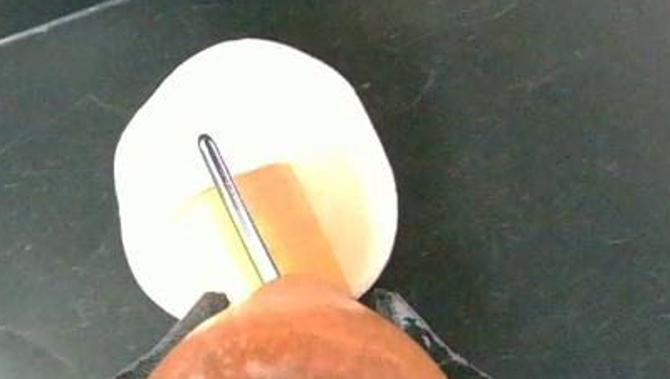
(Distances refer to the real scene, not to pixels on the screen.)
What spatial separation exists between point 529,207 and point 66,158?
0.504 feet

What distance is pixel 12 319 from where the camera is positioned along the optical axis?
0.795 feet

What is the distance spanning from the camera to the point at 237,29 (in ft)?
0.778

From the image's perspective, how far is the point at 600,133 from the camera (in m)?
0.229

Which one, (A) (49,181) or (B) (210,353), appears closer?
(B) (210,353)

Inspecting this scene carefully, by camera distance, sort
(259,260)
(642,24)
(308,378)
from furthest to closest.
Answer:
(642,24) → (259,260) → (308,378)

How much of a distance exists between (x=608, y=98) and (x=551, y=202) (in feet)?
0.120

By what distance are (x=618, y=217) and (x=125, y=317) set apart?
0.164 metres

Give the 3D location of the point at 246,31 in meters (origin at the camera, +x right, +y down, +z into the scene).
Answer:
(-0.029, -0.051, 0.237)

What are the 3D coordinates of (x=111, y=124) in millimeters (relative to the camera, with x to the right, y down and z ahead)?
(-75, -21, 240)

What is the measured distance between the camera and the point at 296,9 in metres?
0.236

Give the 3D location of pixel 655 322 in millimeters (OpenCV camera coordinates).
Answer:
(100, 42, 228)

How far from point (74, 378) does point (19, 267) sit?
0.140ft

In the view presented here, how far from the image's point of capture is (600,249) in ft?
0.752

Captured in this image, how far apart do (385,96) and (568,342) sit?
3.85 inches

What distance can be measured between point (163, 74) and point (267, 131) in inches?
1.96

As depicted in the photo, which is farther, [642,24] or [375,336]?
[642,24]

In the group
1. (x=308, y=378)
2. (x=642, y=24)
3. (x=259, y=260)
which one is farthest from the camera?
(x=642, y=24)

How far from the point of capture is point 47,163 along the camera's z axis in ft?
0.794

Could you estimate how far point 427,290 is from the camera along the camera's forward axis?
23.3cm

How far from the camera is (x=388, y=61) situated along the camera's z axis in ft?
0.768

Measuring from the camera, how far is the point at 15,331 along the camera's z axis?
242mm

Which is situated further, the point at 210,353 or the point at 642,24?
the point at 642,24
